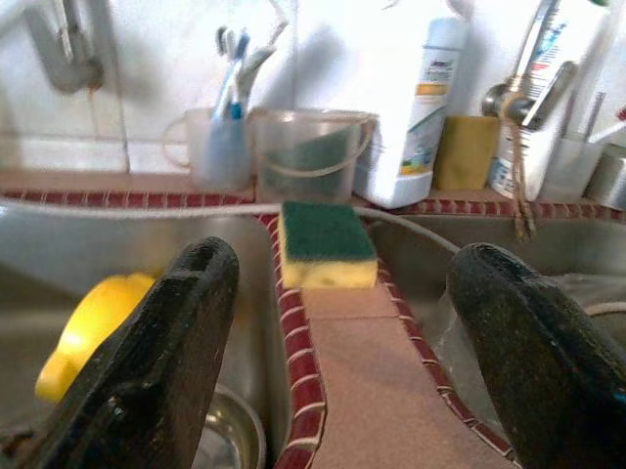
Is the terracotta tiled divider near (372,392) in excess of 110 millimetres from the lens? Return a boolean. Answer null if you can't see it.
true
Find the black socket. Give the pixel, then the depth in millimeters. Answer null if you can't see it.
null
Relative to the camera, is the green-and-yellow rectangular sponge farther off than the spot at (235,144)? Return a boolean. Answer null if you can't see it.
false
